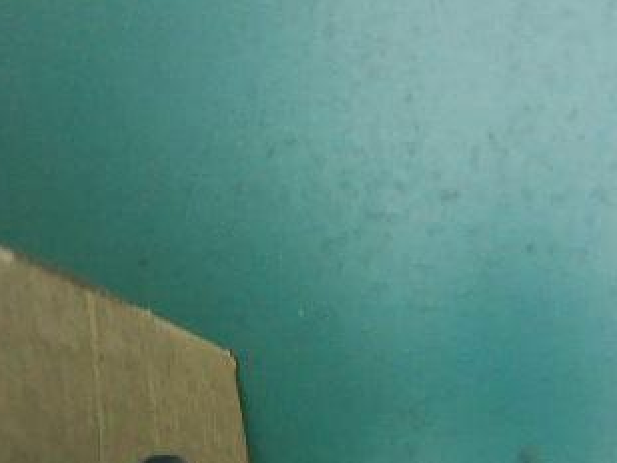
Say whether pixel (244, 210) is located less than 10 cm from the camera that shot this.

nope

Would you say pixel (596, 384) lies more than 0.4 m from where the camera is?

nope

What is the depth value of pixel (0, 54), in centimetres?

29.1 cm

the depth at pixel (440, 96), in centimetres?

26.5 cm

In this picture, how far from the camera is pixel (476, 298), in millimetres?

261 mm

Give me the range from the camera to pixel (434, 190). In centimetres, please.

26.5 cm

